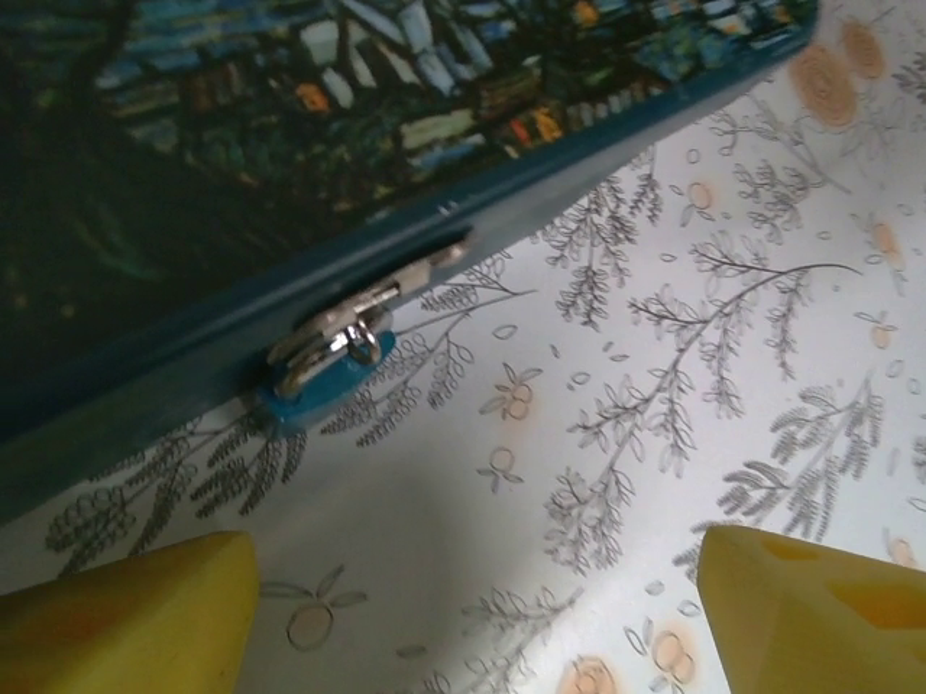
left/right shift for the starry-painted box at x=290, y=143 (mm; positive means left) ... 16
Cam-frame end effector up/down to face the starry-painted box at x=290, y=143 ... up
